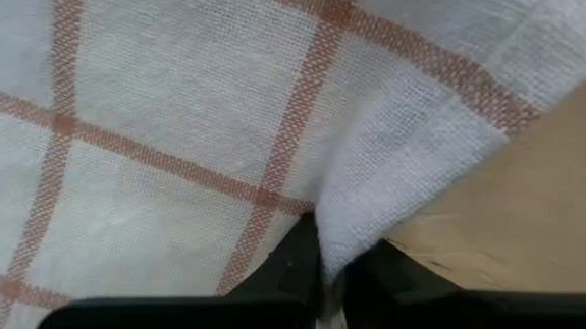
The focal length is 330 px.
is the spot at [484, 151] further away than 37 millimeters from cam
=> yes
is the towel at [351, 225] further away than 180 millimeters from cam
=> no
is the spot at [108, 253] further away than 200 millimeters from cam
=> no
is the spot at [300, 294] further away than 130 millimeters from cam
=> no
